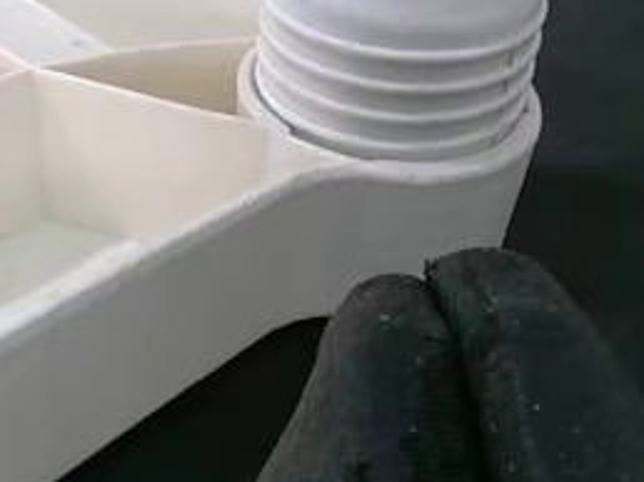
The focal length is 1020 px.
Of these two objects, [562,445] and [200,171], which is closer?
[562,445]

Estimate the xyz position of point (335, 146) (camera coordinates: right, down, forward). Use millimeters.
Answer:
(3, -17, 184)

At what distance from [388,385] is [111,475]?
12.1 centimetres

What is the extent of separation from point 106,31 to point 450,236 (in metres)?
0.12

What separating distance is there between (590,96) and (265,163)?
0.14 meters

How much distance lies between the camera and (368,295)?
8.8cm

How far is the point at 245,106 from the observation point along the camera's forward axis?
19.4cm

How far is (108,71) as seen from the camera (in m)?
0.21

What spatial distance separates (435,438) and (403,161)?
0.12m

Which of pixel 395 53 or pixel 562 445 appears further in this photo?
pixel 395 53

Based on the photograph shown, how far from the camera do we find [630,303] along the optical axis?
0.721 ft

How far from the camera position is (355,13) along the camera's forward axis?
17.2 cm

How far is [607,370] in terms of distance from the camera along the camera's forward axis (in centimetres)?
7.4

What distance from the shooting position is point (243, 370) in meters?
0.20

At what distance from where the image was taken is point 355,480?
6.5 cm

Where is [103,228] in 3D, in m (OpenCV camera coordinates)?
(-0.044, -0.002, 0.208)

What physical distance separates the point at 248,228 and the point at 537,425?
10.8 cm

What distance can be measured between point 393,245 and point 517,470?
0.429ft

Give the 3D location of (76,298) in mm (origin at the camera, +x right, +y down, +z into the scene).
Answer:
(-36, 9, 152)

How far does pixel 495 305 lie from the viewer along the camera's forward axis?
0.08 meters
